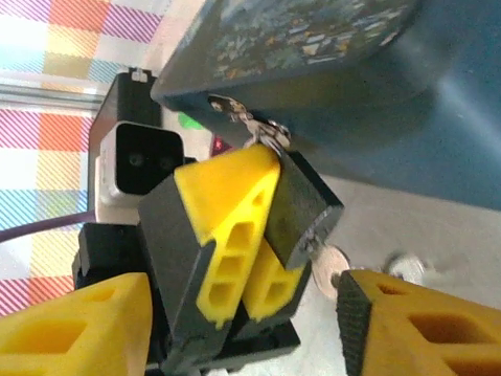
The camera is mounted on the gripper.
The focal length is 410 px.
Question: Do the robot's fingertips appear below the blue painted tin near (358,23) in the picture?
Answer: yes

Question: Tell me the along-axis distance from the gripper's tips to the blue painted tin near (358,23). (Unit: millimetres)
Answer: 23

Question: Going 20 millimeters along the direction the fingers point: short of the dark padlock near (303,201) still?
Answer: yes

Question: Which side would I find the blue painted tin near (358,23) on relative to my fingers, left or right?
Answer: right

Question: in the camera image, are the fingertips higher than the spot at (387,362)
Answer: yes

